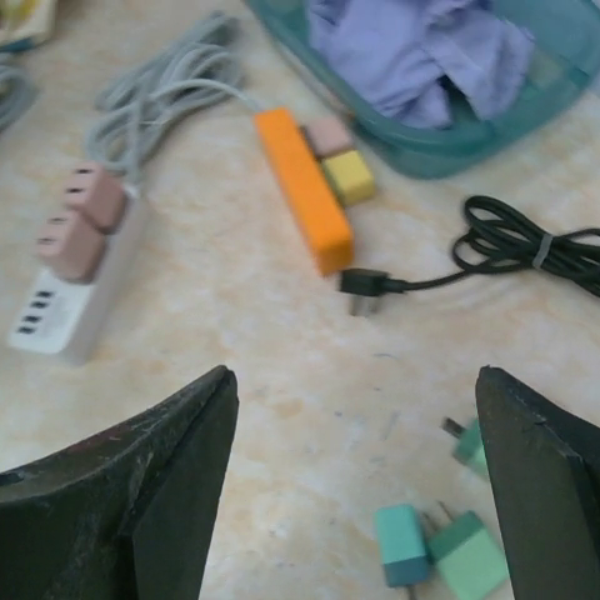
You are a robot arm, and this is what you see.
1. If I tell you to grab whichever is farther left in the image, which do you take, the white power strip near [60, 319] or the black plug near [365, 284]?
the white power strip
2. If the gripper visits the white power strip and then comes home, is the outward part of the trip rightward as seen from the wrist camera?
no
